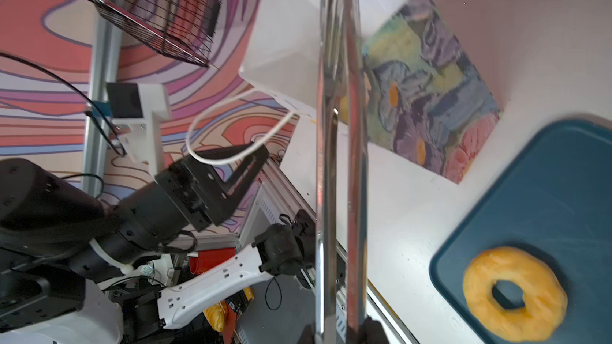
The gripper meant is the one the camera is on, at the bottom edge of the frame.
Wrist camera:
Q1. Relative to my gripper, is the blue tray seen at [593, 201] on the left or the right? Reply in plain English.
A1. Right, as far as I can tell.

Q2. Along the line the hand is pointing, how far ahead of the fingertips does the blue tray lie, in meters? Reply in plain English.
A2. 0.185 m more.

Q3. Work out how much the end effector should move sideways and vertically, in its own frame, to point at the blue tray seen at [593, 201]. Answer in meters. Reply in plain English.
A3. It's 0.284 m to the right and 0.039 m down in the gripper's frame.

